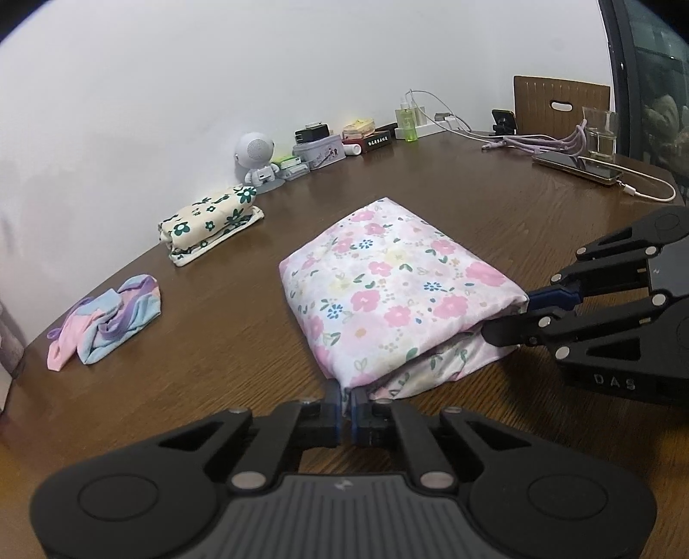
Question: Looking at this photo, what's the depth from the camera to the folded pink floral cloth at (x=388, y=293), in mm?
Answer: Approximately 171 mm

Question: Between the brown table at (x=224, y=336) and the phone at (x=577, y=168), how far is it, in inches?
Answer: Approximately 22.5 in

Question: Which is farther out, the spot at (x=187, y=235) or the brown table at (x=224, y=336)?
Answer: The spot at (x=187, y=235)

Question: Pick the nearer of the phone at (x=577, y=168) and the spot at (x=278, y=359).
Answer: The spot at (x=278, y=359)

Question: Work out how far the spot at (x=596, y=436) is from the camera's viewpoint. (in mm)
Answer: Approximately 121 mm

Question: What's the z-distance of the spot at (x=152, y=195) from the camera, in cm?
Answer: Approximately 53.5 cm

